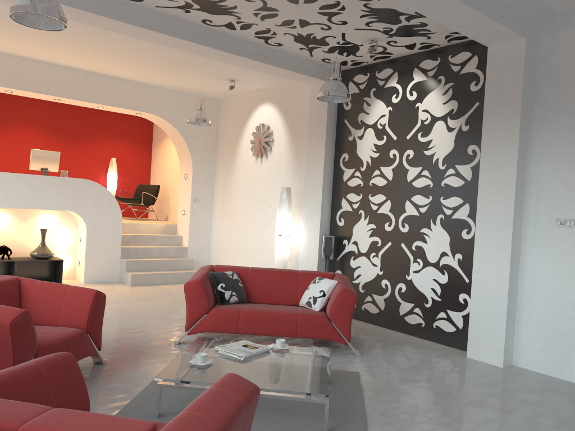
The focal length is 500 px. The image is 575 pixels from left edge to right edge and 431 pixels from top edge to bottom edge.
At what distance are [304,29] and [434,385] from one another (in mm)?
3971

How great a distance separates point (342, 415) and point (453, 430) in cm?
77

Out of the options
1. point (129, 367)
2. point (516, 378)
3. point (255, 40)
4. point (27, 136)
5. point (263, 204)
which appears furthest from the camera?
point (27, 136)

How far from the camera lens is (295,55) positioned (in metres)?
6.61

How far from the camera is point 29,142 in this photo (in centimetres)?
1039

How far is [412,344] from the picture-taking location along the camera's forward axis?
5680 millimetres

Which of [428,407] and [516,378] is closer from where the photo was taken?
[428,407]

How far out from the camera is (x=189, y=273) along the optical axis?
29.5 feet

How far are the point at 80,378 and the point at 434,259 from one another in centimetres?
441

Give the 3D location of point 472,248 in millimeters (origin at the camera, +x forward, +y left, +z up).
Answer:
(5525, -2053, -371)

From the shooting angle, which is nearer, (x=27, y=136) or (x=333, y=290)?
(x=333, y=290)

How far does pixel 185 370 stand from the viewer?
3493 mm

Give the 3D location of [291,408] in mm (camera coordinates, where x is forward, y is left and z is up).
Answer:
(3648, -31, -1413)

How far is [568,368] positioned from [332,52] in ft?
14.6

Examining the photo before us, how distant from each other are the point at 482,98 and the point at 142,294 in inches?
215

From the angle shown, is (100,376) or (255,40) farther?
(255,40)

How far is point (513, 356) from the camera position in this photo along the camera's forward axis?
5.13 metres

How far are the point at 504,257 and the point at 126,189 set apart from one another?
9.06 meters

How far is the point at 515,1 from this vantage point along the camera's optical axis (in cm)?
459

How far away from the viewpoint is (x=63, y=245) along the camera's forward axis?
8.50m

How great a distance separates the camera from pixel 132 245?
357 inches

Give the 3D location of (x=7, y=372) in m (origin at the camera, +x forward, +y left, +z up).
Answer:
(2.11, 1.19, -0.66)

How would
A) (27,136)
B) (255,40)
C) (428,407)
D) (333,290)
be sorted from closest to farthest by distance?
(428,407), (333,290), (255,40), (27,136)
